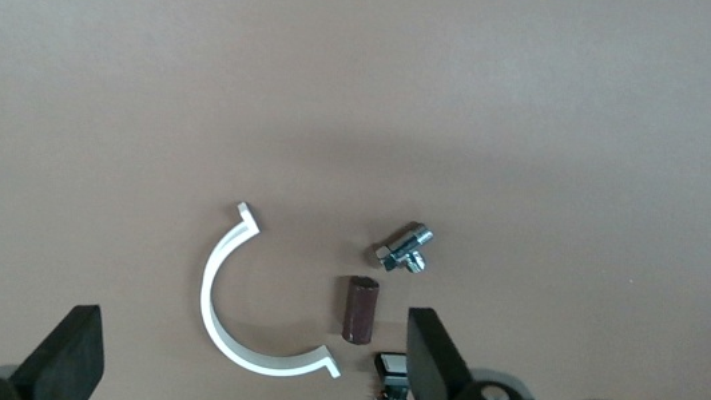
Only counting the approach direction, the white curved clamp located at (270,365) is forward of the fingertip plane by 13 inches.
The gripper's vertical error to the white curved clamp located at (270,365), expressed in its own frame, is 8 inches down.
